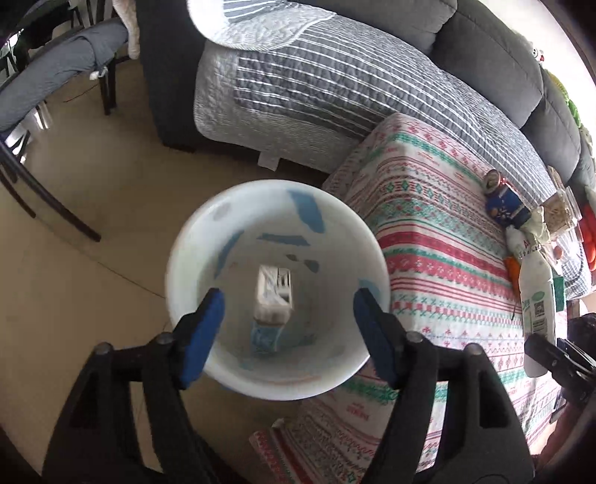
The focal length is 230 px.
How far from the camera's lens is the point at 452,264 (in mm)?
193

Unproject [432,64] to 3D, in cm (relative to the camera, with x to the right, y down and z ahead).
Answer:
(45.0, -53.0, 45.7)

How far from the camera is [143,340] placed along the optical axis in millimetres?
370

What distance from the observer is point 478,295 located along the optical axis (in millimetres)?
185

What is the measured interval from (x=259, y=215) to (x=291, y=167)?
1.111ft

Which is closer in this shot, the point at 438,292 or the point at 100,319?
the point at 438,292

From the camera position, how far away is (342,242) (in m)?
0.23

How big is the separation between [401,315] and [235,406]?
383 mm

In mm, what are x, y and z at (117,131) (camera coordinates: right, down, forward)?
(-617, -369, 592)

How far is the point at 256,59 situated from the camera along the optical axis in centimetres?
29.8

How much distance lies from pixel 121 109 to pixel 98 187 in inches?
16.52

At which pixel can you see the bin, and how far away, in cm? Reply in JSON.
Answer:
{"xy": [373, 238], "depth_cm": 20.5}

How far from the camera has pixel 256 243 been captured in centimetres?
29.7

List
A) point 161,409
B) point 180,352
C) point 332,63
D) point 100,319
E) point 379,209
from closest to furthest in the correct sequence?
point 161,409 → point 180,352 → point 379,209 → point 332,63 → point 100,319

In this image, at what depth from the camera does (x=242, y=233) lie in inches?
10.41

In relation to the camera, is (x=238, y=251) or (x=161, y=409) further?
(x=238, y=251)

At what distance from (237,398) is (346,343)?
0.32 m

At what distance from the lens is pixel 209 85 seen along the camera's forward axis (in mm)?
345
